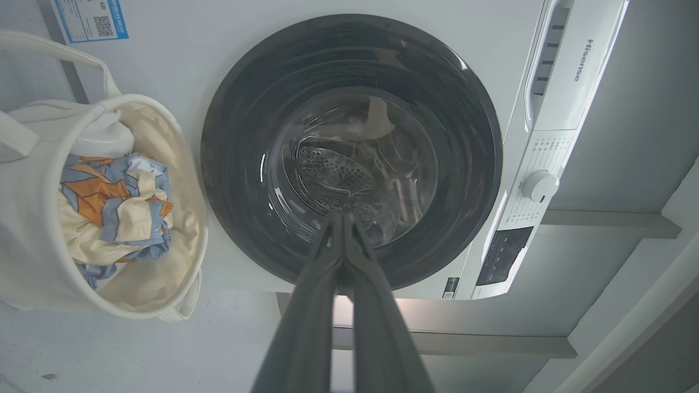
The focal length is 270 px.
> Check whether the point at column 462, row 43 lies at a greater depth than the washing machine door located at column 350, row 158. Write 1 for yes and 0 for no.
0
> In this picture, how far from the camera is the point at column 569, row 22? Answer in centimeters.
33.5 centimeters
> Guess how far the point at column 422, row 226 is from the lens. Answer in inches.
20.0 inches
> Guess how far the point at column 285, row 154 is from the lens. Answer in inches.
19.2 inches
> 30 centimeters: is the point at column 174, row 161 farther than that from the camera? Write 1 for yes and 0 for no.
1
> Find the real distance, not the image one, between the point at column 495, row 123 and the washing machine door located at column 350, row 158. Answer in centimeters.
23.9 centimeters
